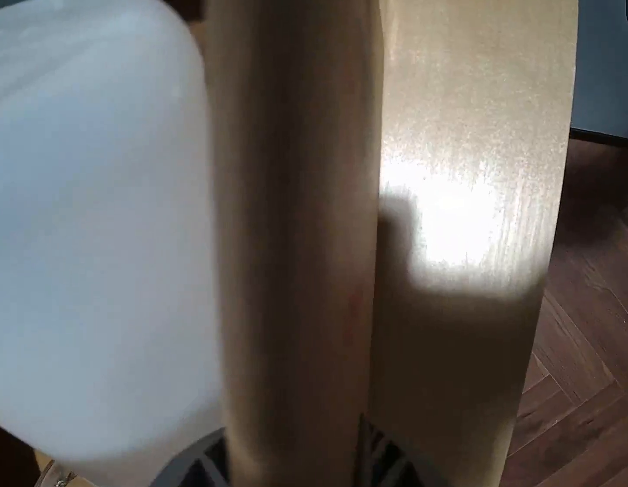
<question>What depth does the camera see the spot at (596,325) at? Reply in plain English.</question>
<answer>I'd estimate 88.8 cm.</answer>
<question>Which has the larger depth value, the spot at (448,74) or the spot at (595,310)? Reply in plain English.</question>
<answer>the spot at (595,310)</answer>
<question>Say which is nearer to the lens: the spot at (493,242) or the spot at (619,27). Reply in plain English.</question>
<answer>The nearer one is the spot at (493,242).</answer>
<question>Find the distance between the spot at (478,315) and the camera. Reply in plain English.</question>
<answer>18.3 cm.</answer>
<question>Estimate how far from the lens the spot at (543,465) is. Reply in plain English.</question>
<answer>The depth is 91.7 cm.</answer>
